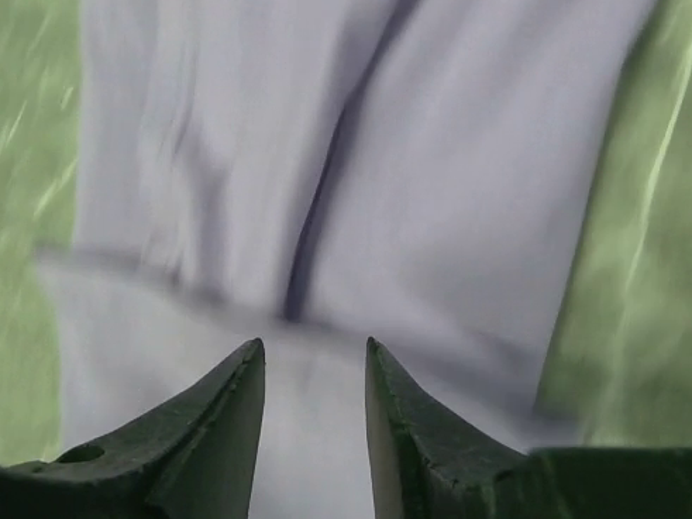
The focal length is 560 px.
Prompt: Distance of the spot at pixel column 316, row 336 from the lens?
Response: Approximately 21.4 cm.

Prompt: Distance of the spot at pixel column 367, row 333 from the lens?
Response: Approximately 20.3 cm.

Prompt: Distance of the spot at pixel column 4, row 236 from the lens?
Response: Approximately 31.7 cm.

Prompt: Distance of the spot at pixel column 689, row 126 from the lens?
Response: Approximately 14.7 cm.

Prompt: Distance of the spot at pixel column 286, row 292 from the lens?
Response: Approximately 21.9 cm.

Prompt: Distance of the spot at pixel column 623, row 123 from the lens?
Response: Approximately 15.5 cm.

